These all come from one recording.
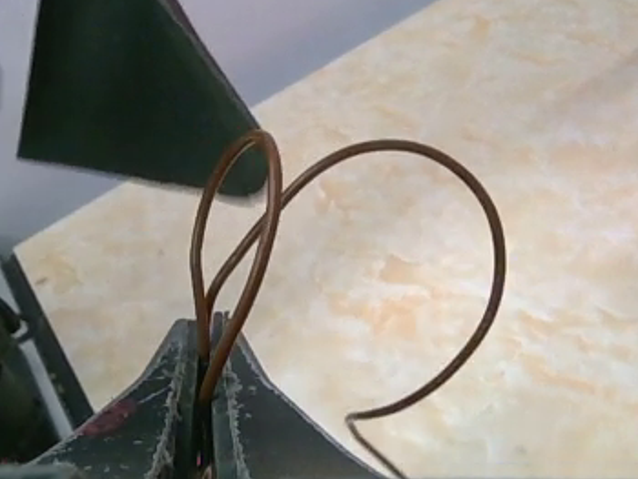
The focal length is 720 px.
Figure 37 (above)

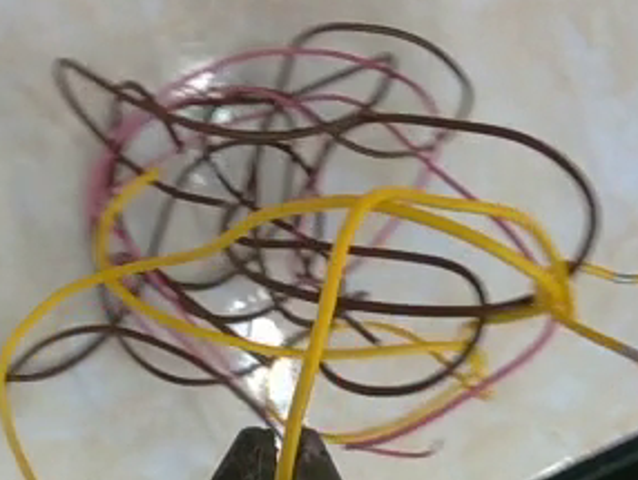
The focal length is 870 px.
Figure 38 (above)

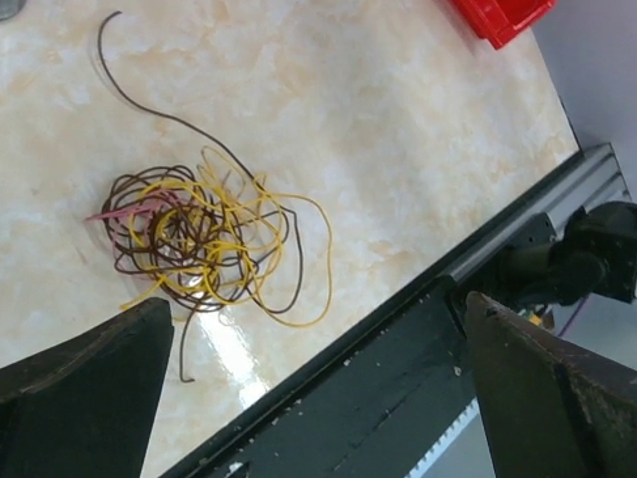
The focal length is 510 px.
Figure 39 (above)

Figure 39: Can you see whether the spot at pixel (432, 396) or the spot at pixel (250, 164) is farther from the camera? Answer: The spot at pixel (432, 396) is further away.
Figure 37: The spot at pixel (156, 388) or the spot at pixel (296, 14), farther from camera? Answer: That would be the spot at pixel (296, 14).
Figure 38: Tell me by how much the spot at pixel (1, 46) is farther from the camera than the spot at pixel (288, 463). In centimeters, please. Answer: by 8.1cm
